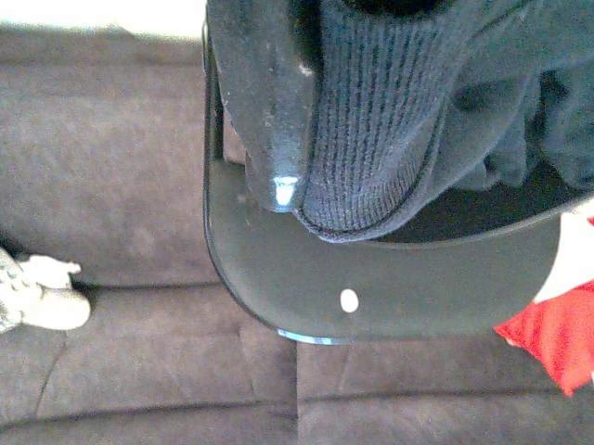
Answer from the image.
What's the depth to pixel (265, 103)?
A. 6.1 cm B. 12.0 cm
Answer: A
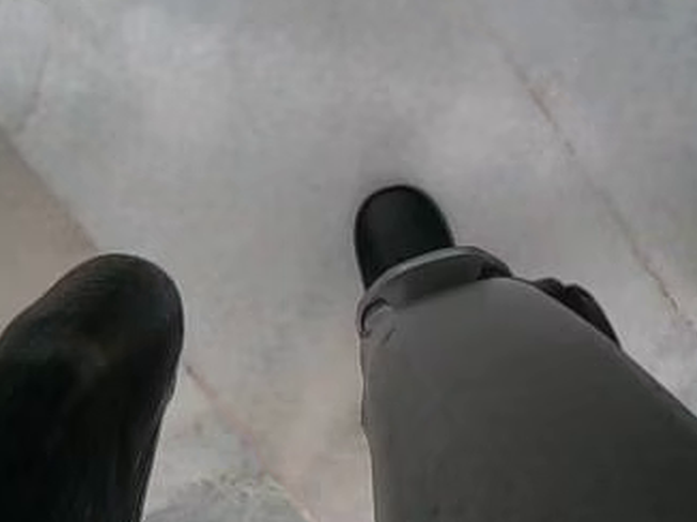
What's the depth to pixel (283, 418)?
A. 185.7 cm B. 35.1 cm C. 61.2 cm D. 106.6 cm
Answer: C
